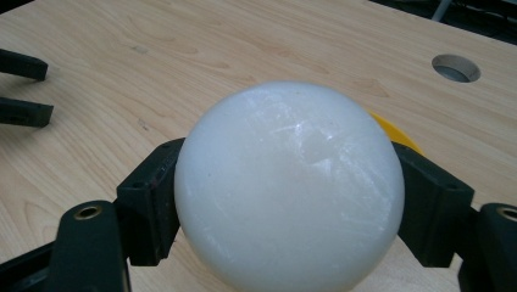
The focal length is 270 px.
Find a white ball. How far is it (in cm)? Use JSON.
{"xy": [289, 181], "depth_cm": 6.7}
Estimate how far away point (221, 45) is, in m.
0.33
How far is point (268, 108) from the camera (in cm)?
7.5
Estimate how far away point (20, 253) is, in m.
0.19
